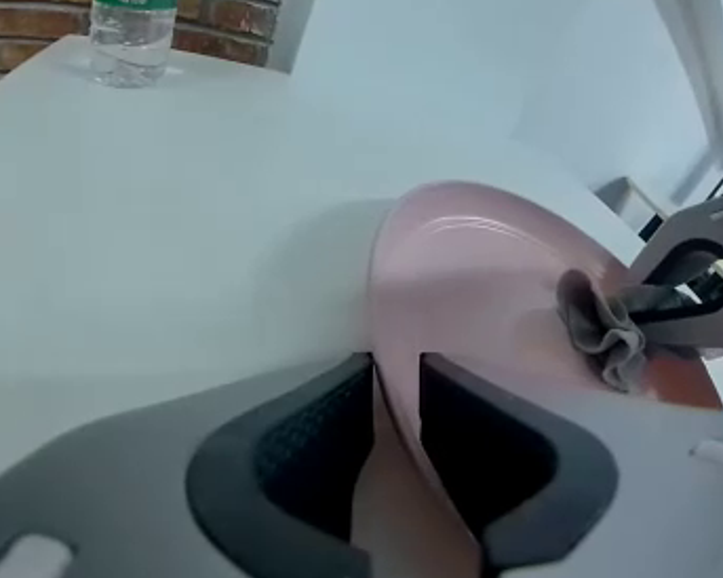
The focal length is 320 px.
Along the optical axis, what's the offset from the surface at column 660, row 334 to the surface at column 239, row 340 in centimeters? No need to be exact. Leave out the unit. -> -3
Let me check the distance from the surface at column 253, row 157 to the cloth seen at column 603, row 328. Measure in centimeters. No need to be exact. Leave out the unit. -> 25
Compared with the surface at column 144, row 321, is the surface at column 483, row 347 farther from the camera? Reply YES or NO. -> YES
